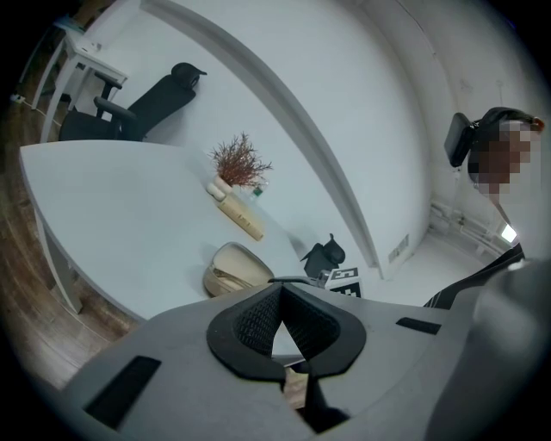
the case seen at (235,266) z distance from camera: 270 millimetres
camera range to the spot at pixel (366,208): 1183 millimetres
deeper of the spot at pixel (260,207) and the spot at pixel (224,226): The spot at pixel (260,207)
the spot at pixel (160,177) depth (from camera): 277 millimetres
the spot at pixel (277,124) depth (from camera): 854 millimetres
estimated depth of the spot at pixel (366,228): 1353 millimetres
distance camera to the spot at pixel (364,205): 1164 millimetres
